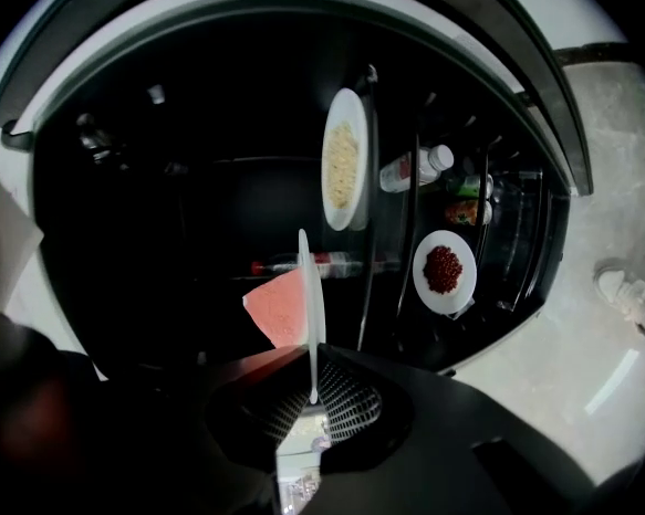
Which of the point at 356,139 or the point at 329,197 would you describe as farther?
the point at 329,197

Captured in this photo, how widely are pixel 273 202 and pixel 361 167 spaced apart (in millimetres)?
278

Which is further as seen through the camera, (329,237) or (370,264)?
(329,237)

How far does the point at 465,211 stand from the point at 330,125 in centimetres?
37.5

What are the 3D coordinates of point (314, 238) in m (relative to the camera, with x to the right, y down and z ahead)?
(-0.018, -0.045, 0.389)

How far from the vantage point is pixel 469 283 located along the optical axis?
0.216 m

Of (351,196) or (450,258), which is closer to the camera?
(351,196)

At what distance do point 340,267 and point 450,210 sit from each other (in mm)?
335

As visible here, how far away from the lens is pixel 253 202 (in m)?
0.345

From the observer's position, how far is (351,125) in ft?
0.433

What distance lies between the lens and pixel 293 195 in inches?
13.98

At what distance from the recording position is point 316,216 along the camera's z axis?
0.377m

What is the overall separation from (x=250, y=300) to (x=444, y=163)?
32.9 cm

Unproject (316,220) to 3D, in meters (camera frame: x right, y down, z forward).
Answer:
(-0.012, -0.086, 0.380)

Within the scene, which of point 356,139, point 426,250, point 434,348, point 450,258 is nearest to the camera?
point 356,139

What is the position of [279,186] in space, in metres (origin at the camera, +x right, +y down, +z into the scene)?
(-0.094, -0.157, 0.345)

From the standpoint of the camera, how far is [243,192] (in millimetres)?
335

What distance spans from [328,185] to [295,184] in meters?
0.174

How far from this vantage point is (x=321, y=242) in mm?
393

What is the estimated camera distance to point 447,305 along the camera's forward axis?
0.253 metres

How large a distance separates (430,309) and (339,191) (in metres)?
0.285

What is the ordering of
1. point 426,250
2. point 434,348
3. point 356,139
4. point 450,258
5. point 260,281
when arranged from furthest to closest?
1. point 260,281
2. point 426,250
3. point 450,258
4. point 434,348
5. point 356,139

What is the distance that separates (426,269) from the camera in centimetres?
31.0
